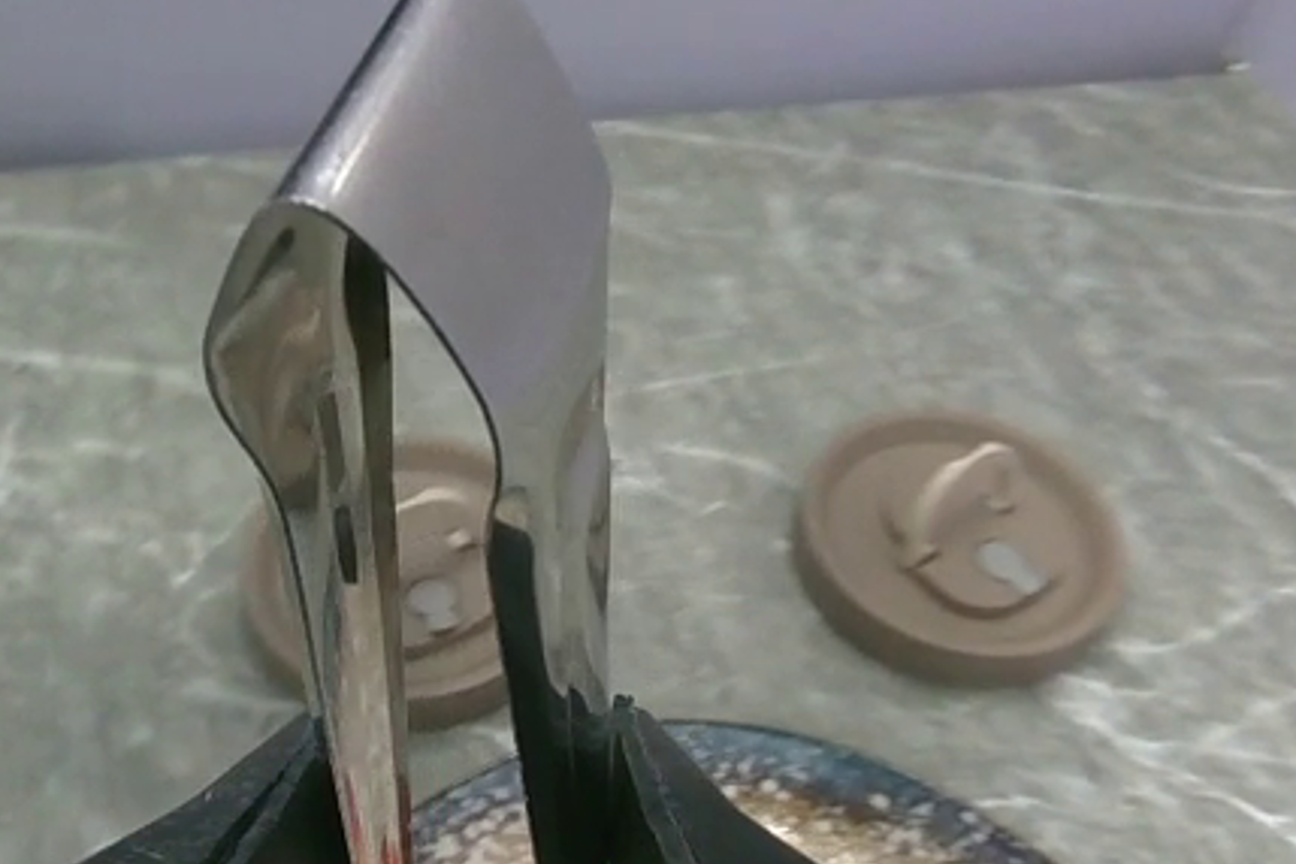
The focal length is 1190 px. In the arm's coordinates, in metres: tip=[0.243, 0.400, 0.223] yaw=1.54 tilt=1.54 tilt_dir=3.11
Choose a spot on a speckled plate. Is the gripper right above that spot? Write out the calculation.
Speckled plate: at (904, 847)
Spot straight below the gripper: (475, 732)
Offset right in the picture: about 0.125 m
Offset up in the picture: about 0.082 m (as if seen from straight overhead; perspective puts the point's pixel below the landing spot)
Picture right, in the arm's axes = (cos(yaw), sin(yaw)) = (cos(1.54), sin(1.54)) = (0.031, 1.000)
Picture up, in the arm's axes = (-sin(yaw), cos(yaw)) = (-1.000, 0.031)
Move = offset right * picture right + offset up * picture up = 0.125 * (0.031, 1.000) + 0.082 * (-1.000, 0.031) = (-0.078, 0.128) m
Target = tip + move = (0.243, 0.400) + (-0.078, 0.128) = (0.165, 0.528) m
Distance to move = sqrt((-0.078)^2 + 0.128^2) = 0.150 m
Lined up (within 0.02 m)? 0.150 >= 0.02, so no
